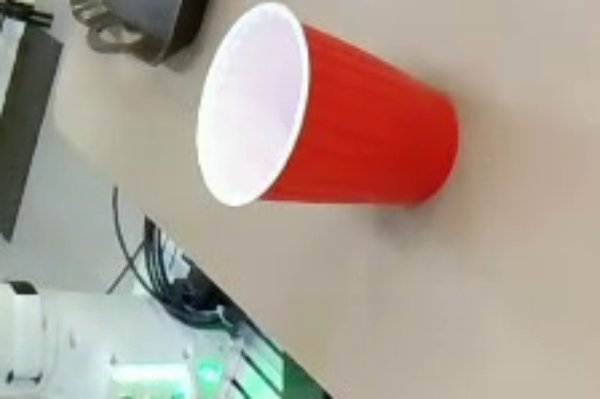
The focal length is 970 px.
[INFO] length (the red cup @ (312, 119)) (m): 0.129
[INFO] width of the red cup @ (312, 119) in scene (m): 0.080
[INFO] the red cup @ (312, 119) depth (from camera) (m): 0.418
